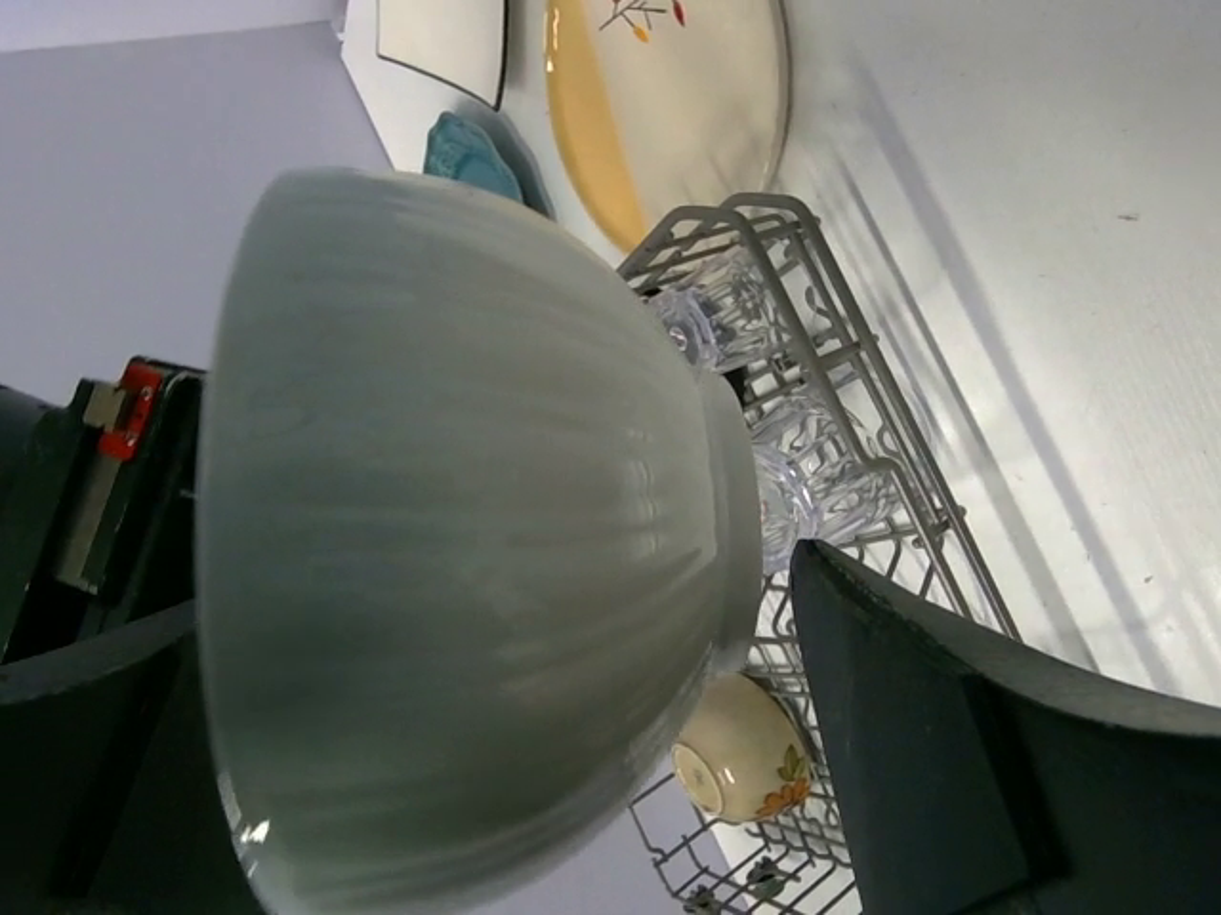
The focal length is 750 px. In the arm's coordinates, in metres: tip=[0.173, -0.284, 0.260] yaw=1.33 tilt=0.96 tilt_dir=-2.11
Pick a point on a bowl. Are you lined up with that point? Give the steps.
Bowl: at (739, 753)
Where the gripper would land if lowered straight down: (1156, 274)
Gap right in the image ≈ -0.103 m
Gap up in the image ≈ -0.386 m
Image right, in the arm's axes = (cos(yaw), sin(yaw)) = (cos(1.33), sin(1.33)) = (0.238, 0.971)
Image up, in the arm's axes = (-sin(yaw), cos(yaw)) = (-0.971, 0.238)
Move = gap right · image right + gap up · image up = -0.103 · (0.238, 0.971) + (-0.386) · (-0.971, 0.238) = (0.350, -0.192) m
Goal = tip + move = (0.173, -0.284) + (0.350, -0.192) = (0.523, -0.476) m
Length of the move = √(0.350² + (-0.192)²) = 0.399 m
Lined up (within 0.02 m)? 0.399 ≥ 0.02, so no
